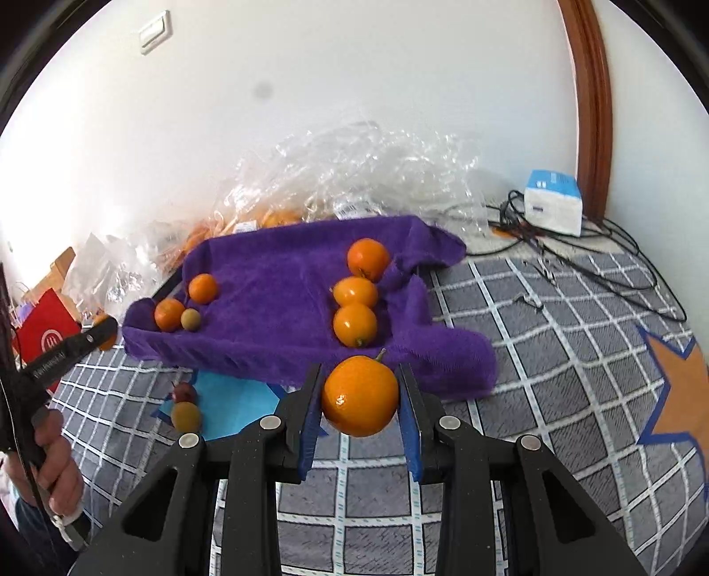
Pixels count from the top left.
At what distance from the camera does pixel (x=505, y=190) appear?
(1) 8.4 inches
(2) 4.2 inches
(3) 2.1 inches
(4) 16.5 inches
4
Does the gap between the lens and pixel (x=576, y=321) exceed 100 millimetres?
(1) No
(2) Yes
2
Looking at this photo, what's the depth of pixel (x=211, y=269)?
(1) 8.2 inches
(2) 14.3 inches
2
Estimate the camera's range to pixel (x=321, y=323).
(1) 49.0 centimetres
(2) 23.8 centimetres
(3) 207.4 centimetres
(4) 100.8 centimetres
2
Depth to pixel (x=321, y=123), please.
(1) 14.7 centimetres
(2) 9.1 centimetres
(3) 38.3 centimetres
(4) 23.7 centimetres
3
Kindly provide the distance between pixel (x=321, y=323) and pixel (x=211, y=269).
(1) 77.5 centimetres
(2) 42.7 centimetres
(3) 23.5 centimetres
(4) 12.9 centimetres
3
